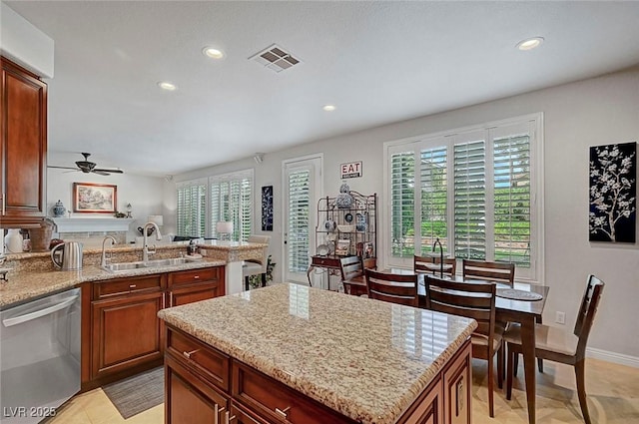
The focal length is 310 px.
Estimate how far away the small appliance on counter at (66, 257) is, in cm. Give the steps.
Edge pixels: (50, 256), (82, 256)
Physical size ≈ 27.6 cm
Size in pixels = 82 - 50 = 32 px
Depth = focal length × physical size / size in pixels = 310 × 27.6 / 32 = 267.4 cm
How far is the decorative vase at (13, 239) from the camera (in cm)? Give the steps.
Edge pixels: (13, 229), (13, 253)
Physical size ≈ 20.9 cm
Size in pixels = 253 - 229 = 24 px
Depth = focal length × physical size / size in pixels = 310 × 20.9 / 24 = 270.0 cm
